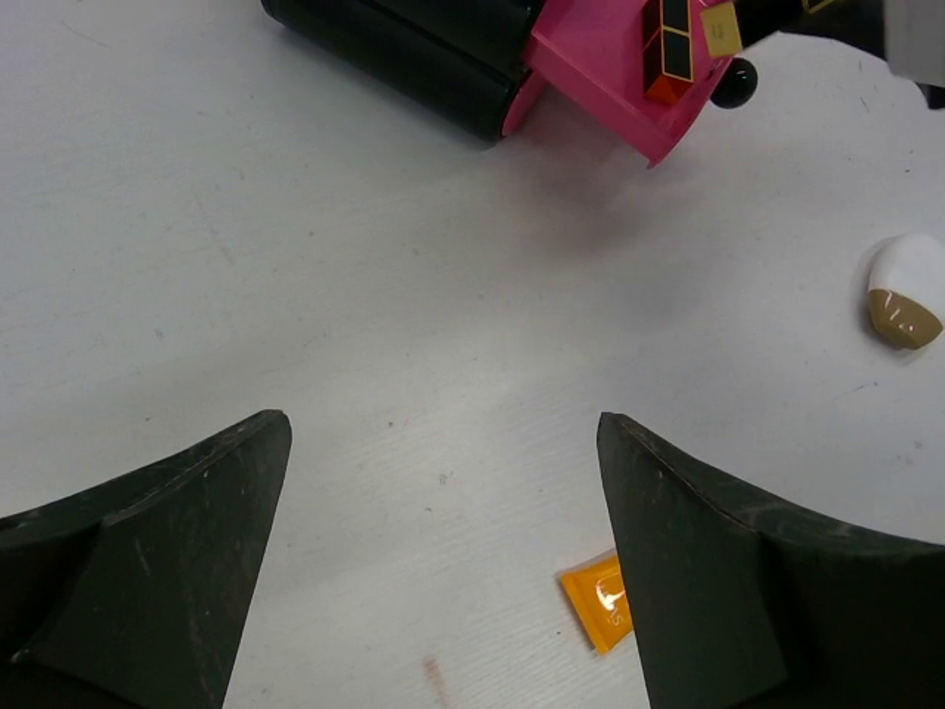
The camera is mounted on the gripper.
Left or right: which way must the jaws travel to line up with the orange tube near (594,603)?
right
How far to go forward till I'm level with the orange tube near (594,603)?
Around 1.8 cm forward.
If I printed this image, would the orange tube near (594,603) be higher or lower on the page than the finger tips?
The orange tube near (594,603) is lower in the image.
